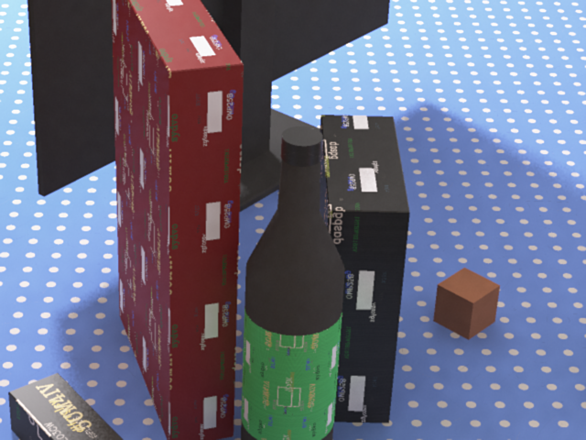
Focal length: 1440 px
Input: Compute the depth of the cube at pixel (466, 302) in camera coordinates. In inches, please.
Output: 53 in
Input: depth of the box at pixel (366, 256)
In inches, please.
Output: 45 in
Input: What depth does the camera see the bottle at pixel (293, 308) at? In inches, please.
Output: 42 in
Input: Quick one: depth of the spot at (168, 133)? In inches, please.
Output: 41 in
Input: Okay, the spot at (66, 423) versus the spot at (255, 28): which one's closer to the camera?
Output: The spot at (66, 423)
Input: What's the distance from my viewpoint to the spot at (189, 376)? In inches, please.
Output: 46 in
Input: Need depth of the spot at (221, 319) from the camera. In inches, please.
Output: 45 in
